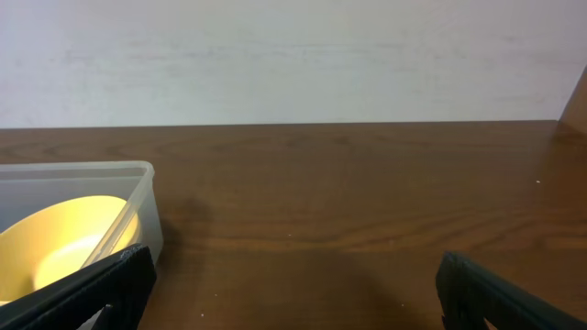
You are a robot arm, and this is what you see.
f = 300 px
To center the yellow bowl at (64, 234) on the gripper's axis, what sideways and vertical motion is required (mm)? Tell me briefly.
Go 227 mm to the left and 115 mm down.
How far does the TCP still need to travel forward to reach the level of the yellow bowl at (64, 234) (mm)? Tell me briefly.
165 mm along the approach axis.
